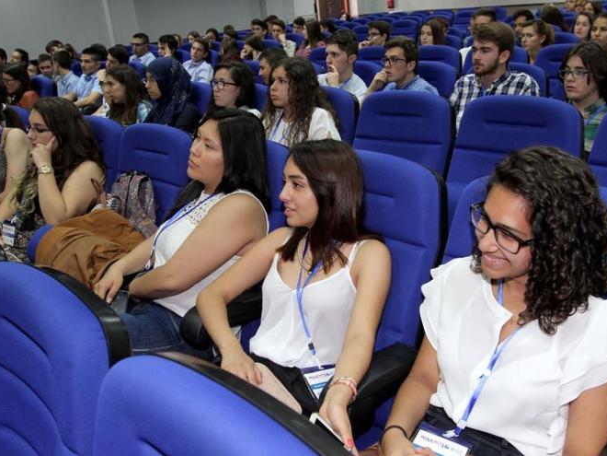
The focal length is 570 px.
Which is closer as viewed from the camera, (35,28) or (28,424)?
(28,424)

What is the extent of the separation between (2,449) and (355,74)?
422 centimetres

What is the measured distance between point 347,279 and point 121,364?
2.88ft

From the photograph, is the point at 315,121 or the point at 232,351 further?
the point at 315,121

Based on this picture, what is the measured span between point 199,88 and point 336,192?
111 inches

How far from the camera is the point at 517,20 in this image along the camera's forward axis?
640 centimetres

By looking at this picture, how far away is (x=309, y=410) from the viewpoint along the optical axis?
4.81ft

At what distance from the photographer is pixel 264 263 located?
174 centimetres

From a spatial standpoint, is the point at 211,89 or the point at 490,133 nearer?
the point at 490,133

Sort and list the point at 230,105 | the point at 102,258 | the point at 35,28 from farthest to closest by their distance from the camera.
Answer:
the point at 35,28, the point at 230,105, the point at 102,258

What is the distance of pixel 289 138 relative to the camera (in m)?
3.13

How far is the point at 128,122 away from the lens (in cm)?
398

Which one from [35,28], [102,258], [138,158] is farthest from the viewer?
[35,28]

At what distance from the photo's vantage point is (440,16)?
10.3 metres

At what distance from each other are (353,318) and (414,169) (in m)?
0.45

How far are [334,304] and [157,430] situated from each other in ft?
3.04

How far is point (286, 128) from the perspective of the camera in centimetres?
319

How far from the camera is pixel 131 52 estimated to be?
10.9 m

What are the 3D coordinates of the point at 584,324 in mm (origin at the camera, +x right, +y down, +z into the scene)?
(556, 191, 1105)

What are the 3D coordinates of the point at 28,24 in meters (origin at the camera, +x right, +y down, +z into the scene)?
(-6.18, -4.58, 13.10)

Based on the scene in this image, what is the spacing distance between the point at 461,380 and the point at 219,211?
995 millimetres

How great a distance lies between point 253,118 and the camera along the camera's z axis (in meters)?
2.08

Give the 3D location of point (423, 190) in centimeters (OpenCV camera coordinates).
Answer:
(33, -10, 156)
